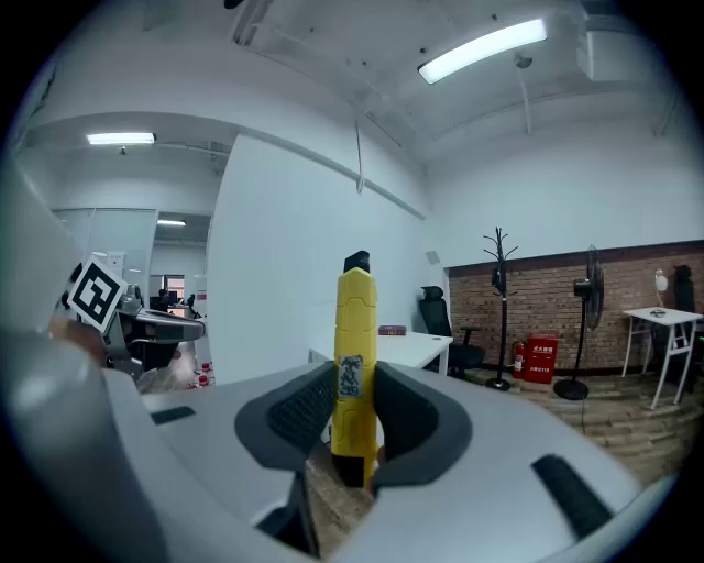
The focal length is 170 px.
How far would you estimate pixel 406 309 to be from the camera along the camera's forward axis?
1816 millimetres

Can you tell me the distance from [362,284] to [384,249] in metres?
1.57

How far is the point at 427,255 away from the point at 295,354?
2.11 metres

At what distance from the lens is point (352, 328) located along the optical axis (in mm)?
118

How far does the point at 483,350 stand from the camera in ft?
4.93

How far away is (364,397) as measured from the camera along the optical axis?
9.9 centimetres

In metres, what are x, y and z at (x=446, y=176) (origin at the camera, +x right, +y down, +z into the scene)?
(1.456, -1.656, 2.185)

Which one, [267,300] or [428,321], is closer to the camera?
[267,300]

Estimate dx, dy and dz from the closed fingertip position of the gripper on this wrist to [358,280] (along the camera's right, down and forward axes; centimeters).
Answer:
(1.0, -5.3, 1.6)

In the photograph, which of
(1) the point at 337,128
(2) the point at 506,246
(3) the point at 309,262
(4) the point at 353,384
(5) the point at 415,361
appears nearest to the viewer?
(4) the point at 353,384

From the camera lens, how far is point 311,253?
43.78 inches

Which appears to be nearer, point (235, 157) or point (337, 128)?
point (235, 157)

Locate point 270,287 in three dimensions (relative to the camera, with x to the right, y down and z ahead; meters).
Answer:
(-0.495, 0.039, 0.919)

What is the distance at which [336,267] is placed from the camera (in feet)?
4.06

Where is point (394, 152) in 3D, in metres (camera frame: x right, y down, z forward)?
(0.545, -1.744, 1.892)

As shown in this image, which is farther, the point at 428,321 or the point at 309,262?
the point at 428,321

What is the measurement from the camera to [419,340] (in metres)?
1.12

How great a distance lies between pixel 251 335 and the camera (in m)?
0.82

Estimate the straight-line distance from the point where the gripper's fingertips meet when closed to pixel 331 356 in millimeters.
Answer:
867

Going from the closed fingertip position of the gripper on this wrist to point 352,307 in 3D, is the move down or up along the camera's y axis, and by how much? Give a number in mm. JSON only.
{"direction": "up", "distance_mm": 34}

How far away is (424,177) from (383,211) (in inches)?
60.87

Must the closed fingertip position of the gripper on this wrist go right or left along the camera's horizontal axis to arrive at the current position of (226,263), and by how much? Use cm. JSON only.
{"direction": "left", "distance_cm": 68.6}

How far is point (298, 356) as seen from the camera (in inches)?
38.90

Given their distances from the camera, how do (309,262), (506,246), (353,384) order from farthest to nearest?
(506,246)
(309,262)
(353,384)

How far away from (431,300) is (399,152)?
6.920ft

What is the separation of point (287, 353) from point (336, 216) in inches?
41.62

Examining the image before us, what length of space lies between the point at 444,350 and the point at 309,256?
1180 mm
